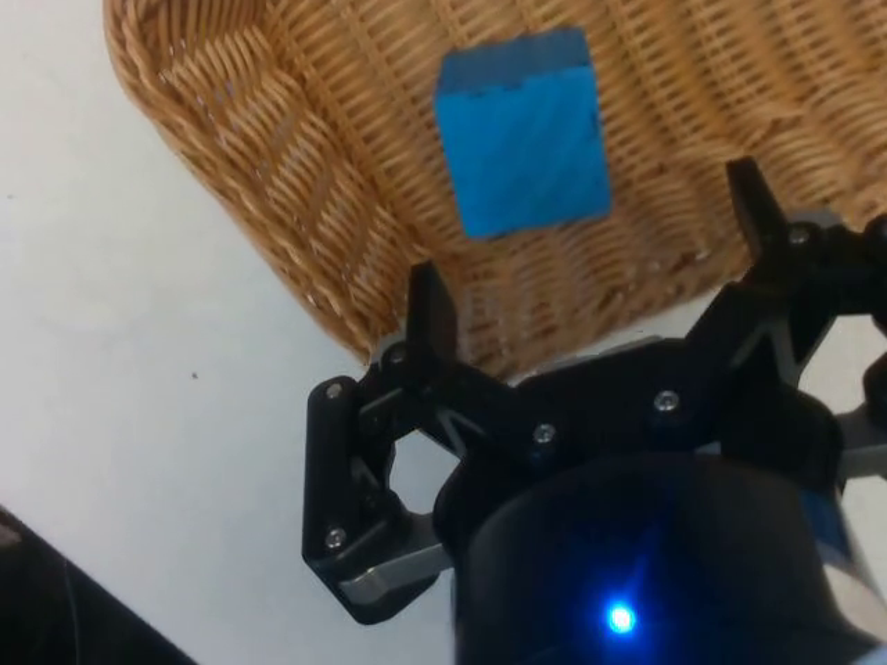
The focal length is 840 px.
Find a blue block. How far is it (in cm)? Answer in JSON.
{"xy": [524, 132], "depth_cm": 25.9}
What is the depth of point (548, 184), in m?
0.27
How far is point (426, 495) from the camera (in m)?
0.44
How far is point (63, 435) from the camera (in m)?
0.44
